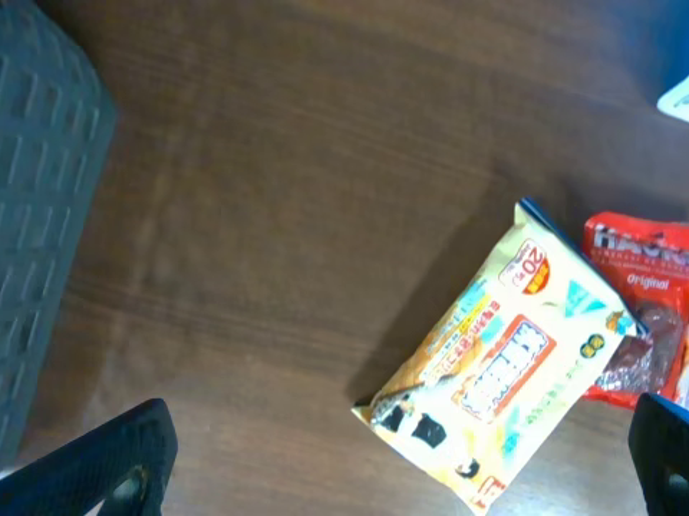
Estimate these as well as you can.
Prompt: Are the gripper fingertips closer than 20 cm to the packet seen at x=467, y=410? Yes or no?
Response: No.

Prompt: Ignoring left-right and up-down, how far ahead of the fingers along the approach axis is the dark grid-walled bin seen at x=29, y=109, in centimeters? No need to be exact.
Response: 18 cm.

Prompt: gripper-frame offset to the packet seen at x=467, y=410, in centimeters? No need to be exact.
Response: Right 5 cm, then down 18 cm, then forward 19 cm.

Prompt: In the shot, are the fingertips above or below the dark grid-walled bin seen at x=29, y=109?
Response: Below.

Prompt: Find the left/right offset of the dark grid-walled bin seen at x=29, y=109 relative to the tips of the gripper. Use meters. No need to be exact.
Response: Left 0.19 m.

